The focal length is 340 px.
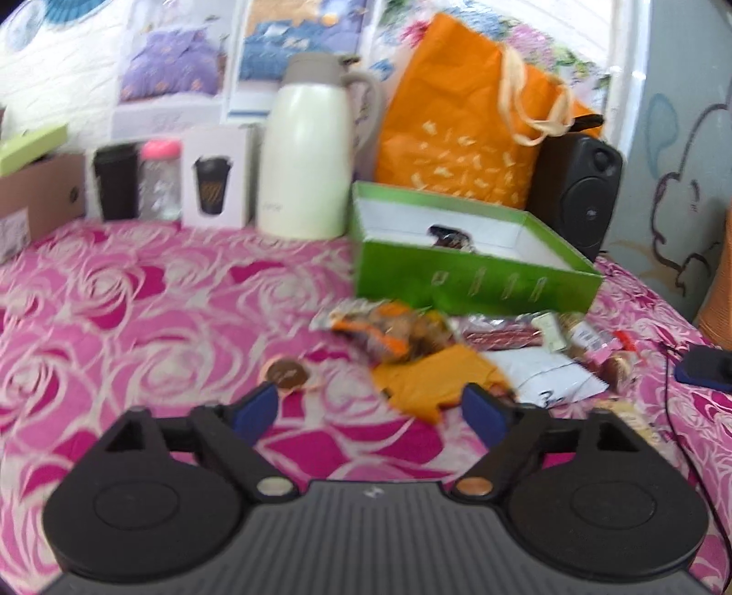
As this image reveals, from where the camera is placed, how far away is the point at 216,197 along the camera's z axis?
0.41 metres

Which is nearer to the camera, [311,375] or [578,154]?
[311,375]

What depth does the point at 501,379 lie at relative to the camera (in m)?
0.23

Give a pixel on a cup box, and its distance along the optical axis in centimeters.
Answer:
[217,178], 40.1 centimeters

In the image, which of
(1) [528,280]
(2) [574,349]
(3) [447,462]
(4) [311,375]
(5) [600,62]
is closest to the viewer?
(3) [447,462]

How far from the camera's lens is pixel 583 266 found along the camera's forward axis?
1.185 ft

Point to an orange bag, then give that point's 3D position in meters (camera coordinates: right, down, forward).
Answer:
(471, 118), at (0.142, -0.278, 0.445)

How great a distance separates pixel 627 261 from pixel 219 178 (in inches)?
35.89

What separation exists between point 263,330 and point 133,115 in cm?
45.6

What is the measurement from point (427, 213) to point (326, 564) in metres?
0.48

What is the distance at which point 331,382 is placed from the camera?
22.5 cm

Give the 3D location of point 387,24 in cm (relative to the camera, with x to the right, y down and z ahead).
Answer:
(1.6, -43.1, 39.4)

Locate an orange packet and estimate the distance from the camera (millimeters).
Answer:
[433, 380], 224 millimeters

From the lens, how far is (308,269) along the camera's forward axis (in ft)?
1.16

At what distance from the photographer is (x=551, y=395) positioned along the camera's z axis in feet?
0.74

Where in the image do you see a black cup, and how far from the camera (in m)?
[117,180], 0.383 m

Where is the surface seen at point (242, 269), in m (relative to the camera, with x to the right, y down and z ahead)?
(-0.139, -0.035, 0.332)

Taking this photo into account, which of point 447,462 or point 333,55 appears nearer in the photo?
point 447,462

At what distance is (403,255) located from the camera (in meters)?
0.29

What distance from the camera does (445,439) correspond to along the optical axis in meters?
0.20

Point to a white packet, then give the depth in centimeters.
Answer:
[547,378], 24.0 centimeters

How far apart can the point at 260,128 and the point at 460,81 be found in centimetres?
28.8

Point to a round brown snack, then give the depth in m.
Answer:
(285, 373), 0.214 m
